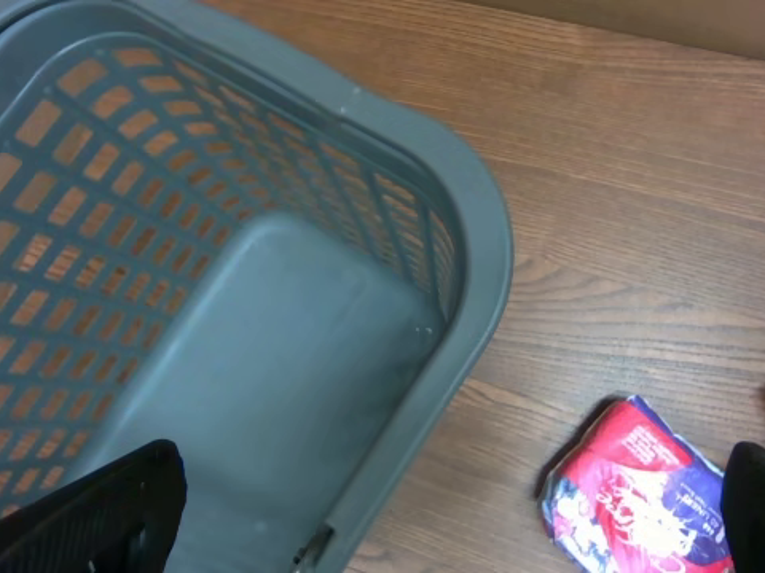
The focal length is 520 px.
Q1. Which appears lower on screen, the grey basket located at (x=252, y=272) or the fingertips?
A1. The fingertips are lower in the camera image.

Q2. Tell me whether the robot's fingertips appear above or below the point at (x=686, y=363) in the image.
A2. The robot's fingertips appear below the point at (x=686, y=363) in the image.

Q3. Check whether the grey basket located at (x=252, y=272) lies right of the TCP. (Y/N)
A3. N

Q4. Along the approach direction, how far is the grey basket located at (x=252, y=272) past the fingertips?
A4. Around 37.2 cm forward.

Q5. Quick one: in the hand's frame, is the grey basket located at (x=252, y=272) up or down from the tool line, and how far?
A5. It's 12.9 cm down.

